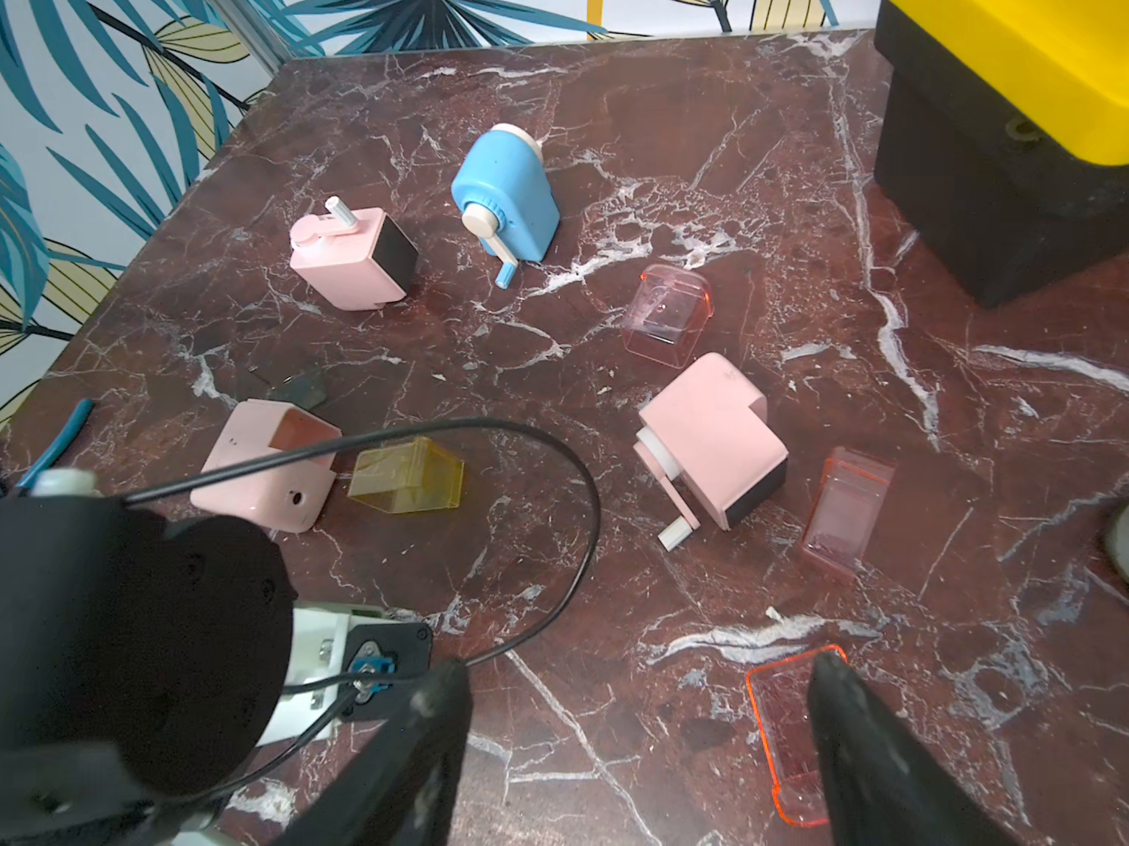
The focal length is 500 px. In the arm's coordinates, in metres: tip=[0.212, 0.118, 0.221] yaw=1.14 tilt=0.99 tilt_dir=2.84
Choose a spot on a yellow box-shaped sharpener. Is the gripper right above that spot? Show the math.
Yellow box-shaped sharpener: pixel (405, 476)
Spot straight below the gripper: (711, 691)
Error right in the image: about -0.186 m
Error up in the image: about 0.112 m
Image right, in the arm's axes = (cos(yaw), sin(yaw)) = (cos(1.14), sin(1.14)) = (0.418, 0.909)
Image up, in the arm's axes = (-sin(yaw), cos(yaw)) = (-0.909, 0.418)
Move = error right * image right + error up * image up = -0.186 * (0.418, 0.909) + 0.112 * (-0.909, 0.418) = (-0.180, -0.122) m
Goal = tip + move = (0.212, 0.118) + (-0.180, -0.122) = (0.032, -0.004) m
Length of the move = sqrt((-0.180)^2 + (-0.122)^2) = 0.217 m
Lined up (within 0.02 m)? 0.217 >= 0.02, so no
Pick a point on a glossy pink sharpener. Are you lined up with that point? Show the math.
Glossy pink sharpener: pixel (351, 250)
Spot straight below the gripper: (711, 691)
Error right in the image: about -0.263 m
Error up in the image: about 0.287 m
Image right, in the arm's axes = (cos(yaw), sin(yaw)) = (cos(1.14), sin(1.14)) = (0.418, 0.909)
Image up, in the arm's axes = (-sin(yaw), cos(yaw)) = (-0.909, 0.418)
Move = error right * image right + error up * image up = -0.263 * (0.418, 0.909) + 0.287 * (-0.909, 0.418) = (-0.371, -0.119) m
Goal = tip + move = (0.212, 0.118) + (-0.371, -0.119) = (-0.159, -0.001) m
Length of the move = sqrt((-0.371)^2 + (-0.119)^2) = 0.390 m
Lined up (within 0.02 m)? 0.390 >= 0.02, so no
